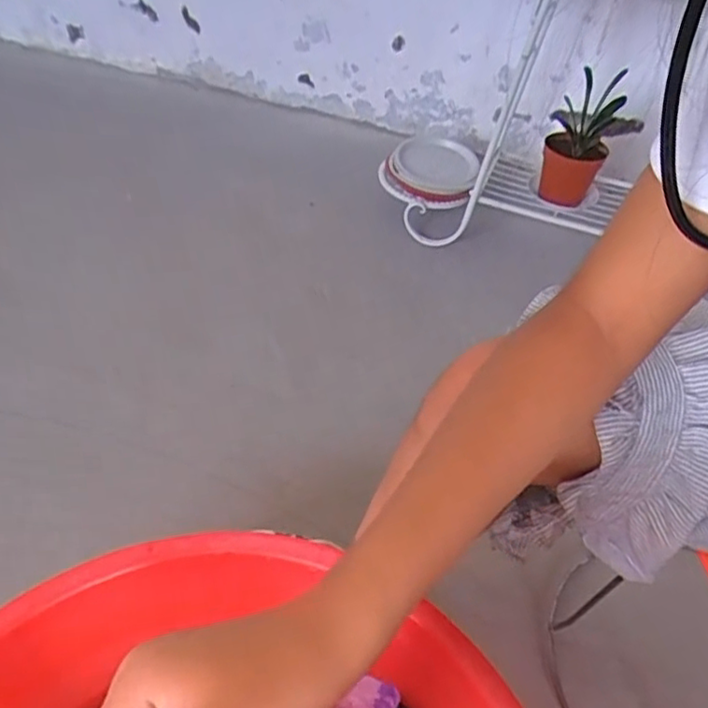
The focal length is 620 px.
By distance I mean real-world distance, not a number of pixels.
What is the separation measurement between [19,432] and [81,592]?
0.42 meters

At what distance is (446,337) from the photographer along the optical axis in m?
1.11

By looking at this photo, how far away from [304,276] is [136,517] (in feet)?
1.68

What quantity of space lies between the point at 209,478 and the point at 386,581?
0.66 m

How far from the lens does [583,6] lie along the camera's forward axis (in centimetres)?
119.8

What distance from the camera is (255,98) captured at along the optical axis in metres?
1.59

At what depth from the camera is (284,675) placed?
0.695 feet

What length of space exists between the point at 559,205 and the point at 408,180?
0.29 metres

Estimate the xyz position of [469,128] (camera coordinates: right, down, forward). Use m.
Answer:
(0.265, -0.518, 1.414)

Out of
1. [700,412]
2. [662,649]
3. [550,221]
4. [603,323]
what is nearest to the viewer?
[603,323]

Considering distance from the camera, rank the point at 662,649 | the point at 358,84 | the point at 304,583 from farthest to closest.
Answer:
the point at 358,84, the point at 662,649, the point at 304,583

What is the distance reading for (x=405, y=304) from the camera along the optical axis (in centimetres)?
112.5

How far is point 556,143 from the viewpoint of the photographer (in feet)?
3.73

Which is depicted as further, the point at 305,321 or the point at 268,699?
the point at 305,321

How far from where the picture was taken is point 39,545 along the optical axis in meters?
0.80

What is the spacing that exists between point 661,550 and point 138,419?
75.0 centimetres

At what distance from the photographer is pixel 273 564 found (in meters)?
0.61

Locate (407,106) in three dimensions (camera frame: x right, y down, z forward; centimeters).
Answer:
(12.5, -57.4, 143.2)

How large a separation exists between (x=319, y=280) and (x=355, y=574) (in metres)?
0.92

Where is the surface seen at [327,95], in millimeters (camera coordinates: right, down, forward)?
(-64, -622, 1484)

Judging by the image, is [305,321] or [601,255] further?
[305,321]

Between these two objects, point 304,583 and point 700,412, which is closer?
point 700,412

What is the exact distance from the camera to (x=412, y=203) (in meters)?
1.19
